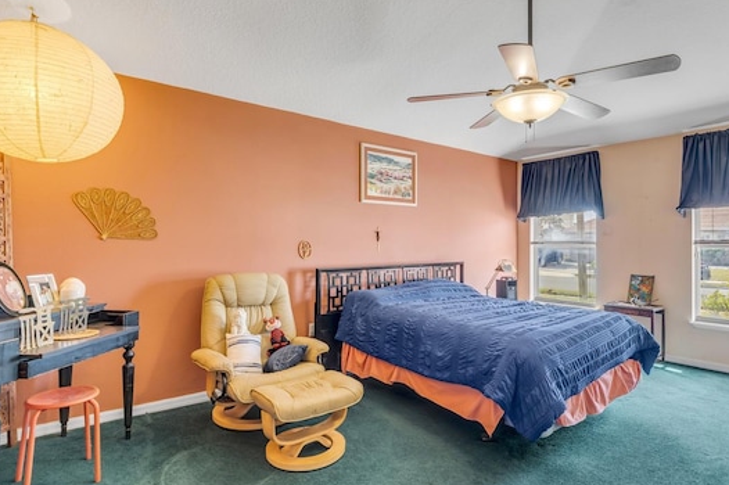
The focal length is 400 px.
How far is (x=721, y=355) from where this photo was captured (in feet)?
12.5

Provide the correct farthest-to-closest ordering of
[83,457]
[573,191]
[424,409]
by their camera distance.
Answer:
[573,191] → [424,409] → [83,457]

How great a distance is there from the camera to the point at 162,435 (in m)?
2.78

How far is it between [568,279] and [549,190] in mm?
1242

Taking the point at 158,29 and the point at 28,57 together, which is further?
the point at 158,29

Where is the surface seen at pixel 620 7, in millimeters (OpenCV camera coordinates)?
(1602, -1467, 2362)

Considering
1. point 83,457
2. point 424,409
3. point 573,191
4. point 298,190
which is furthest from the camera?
point 573,191

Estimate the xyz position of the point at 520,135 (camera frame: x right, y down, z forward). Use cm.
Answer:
(193, -132, 473)

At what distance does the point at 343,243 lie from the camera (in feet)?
13.6

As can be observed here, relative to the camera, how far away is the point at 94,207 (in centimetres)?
301

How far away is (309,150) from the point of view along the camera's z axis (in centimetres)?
393

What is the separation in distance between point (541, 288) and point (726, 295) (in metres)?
2.10

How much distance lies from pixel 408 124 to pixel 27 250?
3331 millimetres

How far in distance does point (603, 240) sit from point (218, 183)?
14.6 ft

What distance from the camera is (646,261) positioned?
4.37 metres

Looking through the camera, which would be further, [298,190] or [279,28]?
[298,190]

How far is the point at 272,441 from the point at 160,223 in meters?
1.87

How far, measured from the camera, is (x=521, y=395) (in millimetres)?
2229

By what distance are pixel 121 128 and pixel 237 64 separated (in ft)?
3.22

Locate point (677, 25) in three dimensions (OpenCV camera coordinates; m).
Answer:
(2.05, -1.42, 2.45)

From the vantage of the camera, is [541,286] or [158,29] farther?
[541,286]

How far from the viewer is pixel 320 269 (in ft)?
12.9

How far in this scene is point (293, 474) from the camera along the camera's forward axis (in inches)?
88.8
